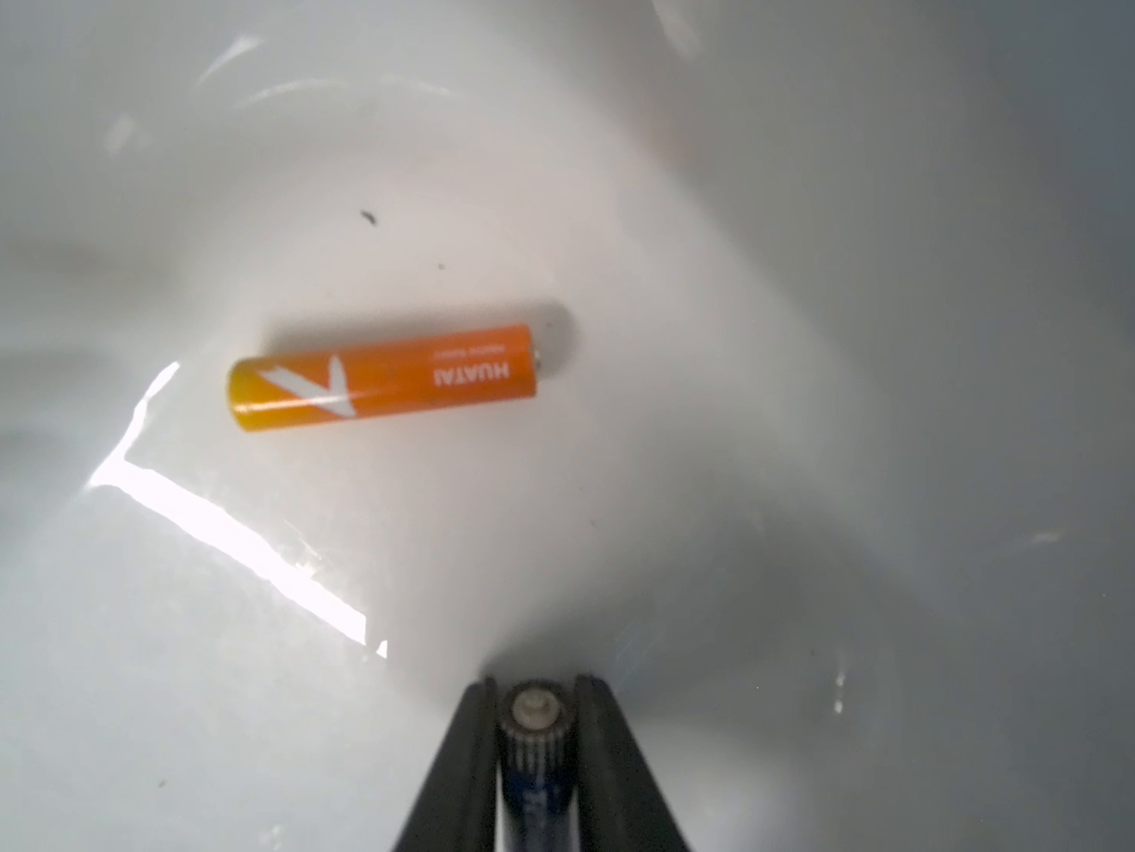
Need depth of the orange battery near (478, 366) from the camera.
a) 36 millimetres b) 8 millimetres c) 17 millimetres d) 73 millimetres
d) 73 millimetres
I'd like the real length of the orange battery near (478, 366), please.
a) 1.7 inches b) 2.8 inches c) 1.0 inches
a) 1.7 inches
